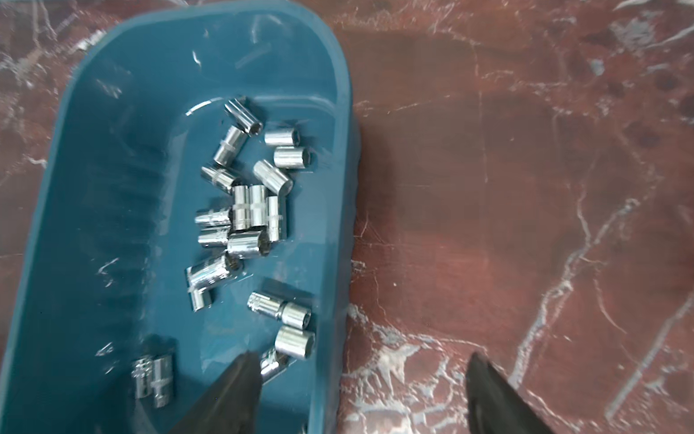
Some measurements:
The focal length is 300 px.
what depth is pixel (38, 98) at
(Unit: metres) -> 0.278 metres
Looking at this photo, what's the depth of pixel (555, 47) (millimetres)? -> 155 millimetres
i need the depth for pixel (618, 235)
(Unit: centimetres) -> 14.2 centimetres
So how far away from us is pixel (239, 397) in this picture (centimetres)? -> 8.5 centimetres
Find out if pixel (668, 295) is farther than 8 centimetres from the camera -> yes
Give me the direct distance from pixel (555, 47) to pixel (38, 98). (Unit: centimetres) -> 41.5 centimetres
